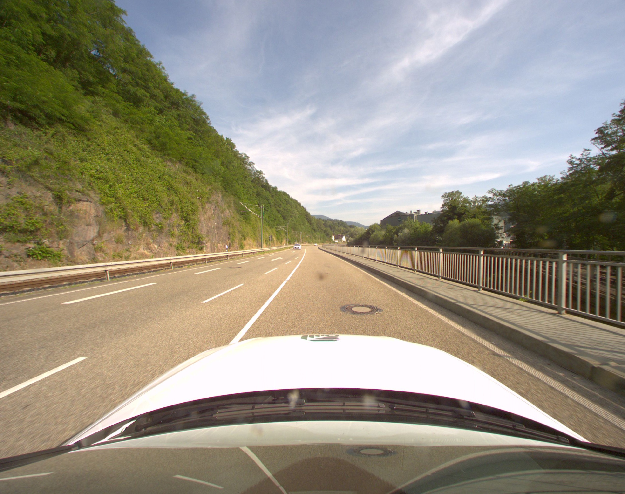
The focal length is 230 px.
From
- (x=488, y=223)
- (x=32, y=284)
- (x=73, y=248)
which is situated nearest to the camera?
(x=32, y=284)

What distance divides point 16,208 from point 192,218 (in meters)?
16.0

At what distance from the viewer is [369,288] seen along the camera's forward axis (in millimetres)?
7504

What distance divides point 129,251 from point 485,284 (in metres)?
23.2

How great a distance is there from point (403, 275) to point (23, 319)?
1034 centimetres

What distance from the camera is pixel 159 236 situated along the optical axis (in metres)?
22.9

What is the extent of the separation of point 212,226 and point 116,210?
53.5ft

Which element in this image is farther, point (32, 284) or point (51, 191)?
point (51, 191)

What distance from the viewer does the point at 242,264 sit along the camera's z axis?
1640 cm

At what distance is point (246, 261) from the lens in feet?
62.8

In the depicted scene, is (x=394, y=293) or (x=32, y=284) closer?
(x=394, y=293)

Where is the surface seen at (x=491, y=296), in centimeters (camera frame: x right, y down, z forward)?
(418, 120, 560)

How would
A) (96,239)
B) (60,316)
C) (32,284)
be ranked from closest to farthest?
(60,316) < (32,284) < (96,239)

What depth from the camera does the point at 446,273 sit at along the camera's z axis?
8.22 meters

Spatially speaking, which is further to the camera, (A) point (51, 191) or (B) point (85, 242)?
(B) point (85, 242)

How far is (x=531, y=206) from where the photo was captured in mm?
35368

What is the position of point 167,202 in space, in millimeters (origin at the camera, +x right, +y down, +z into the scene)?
(-15571, -4424, 24312)

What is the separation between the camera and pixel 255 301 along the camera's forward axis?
6.08 meters

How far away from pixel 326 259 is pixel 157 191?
17778 mm

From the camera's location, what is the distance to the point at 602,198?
31307 millimetres

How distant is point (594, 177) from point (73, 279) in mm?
46857

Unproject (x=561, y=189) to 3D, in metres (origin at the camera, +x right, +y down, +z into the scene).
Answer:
(30.91, -6.99, 29.54)

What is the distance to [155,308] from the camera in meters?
5.38
